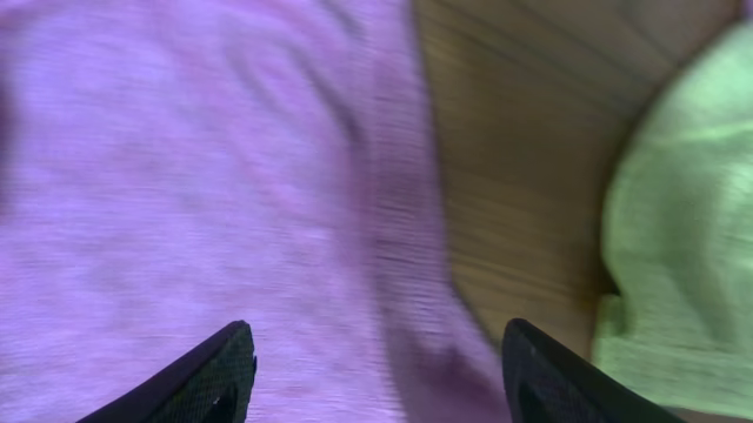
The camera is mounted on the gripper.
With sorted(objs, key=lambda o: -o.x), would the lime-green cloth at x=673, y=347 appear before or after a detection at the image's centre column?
before
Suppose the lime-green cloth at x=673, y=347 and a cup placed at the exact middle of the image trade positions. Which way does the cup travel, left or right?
right
